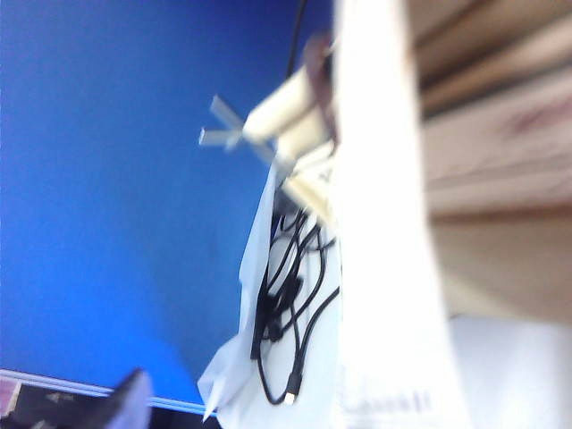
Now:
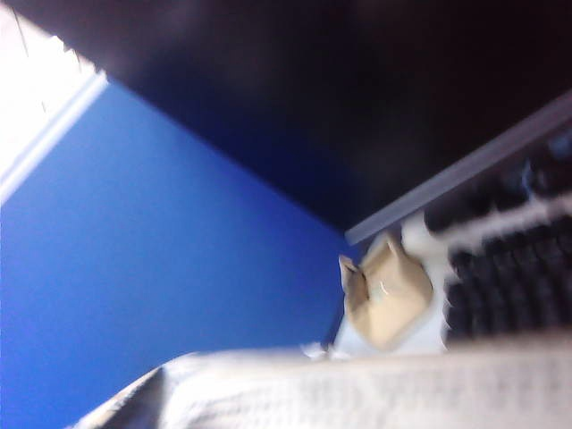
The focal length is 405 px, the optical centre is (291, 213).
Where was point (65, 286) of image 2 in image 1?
[9, 89]
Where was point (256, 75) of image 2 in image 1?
out of view
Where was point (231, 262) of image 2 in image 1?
[185, 56]
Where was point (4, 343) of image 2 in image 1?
out of view
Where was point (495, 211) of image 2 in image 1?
out of view
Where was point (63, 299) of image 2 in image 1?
[11, 103]
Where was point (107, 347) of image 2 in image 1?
[72, 148]
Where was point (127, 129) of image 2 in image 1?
out of view
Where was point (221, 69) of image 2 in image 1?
out of view
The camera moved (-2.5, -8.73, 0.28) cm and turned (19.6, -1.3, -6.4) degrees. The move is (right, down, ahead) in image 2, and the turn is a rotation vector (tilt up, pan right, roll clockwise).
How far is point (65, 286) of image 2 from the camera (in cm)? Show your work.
In image 1: (9, 89)
Lens distortion: small
With the camera's turn undone = (9, 89) rotated by (-19.6, 1.3, 6.4) degrees = (44, 204)
Parallax in y = 204 - 286 = -82 px
Pixels from centre = 204 - 213 = -9 px
Depth = (focal length * move down - pixels from centre * move ahead) / parallax = (405 * (-8.73) - (-9) * 0.28) / (-82) = (-3535.65 - (-2.52)) / (-82) = -3533.13 / (-82) = 43.1 cm
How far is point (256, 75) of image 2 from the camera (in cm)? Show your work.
In image 1: out of view, so can't triangulate
Depth ≈ 23.1 cm
